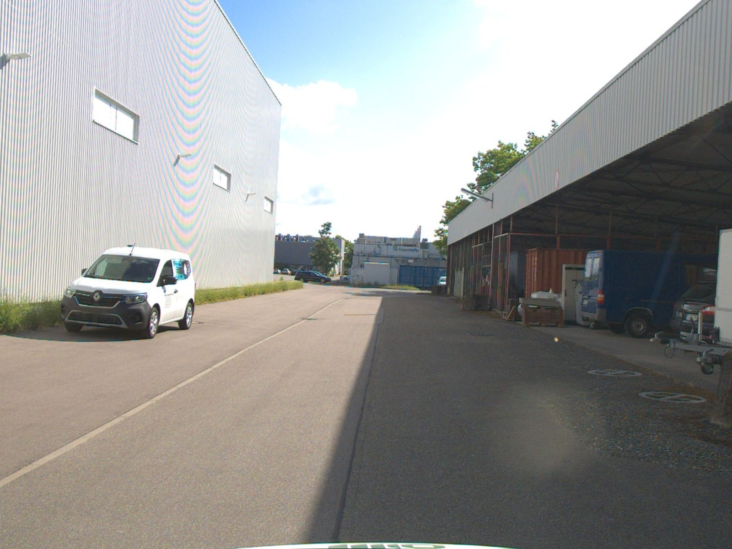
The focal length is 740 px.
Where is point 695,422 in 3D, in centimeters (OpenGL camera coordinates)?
(350, -149, -794)

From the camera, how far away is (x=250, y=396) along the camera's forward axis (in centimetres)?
922

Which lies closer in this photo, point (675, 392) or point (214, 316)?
point (675, 392)

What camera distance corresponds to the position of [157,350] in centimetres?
1344

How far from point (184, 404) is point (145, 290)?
6.66m

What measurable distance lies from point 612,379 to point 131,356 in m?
7.84

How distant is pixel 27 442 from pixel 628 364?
1035cm

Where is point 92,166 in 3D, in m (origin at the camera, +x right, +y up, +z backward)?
(-8.70, 3.28, -23.26)

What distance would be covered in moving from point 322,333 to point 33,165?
8793 mm

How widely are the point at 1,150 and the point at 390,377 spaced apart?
39.7 feet

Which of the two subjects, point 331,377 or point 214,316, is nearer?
point 331,377

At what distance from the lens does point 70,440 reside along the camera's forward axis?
6814 millimetres

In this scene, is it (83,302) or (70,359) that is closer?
(70,359)

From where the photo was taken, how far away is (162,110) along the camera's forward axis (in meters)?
30.0

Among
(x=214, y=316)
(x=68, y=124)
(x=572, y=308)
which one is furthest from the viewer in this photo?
(x=572, y=308)

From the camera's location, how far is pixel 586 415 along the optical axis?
335 inches

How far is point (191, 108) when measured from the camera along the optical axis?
1347 inches

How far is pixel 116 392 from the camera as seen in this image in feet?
29.9

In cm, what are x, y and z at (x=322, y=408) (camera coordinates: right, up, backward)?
(-49, -146, -843)

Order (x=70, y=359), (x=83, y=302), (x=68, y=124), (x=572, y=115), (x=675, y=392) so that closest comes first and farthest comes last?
1. (x=675, y=392)
2. (x=70, y=359)
3. (x=83, y=302)
4. (x=572, y=115)
5. (x=68, y=124)

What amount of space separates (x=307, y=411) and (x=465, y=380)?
11.1 feet

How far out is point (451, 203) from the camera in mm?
70818

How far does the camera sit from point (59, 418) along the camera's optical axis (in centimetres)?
763
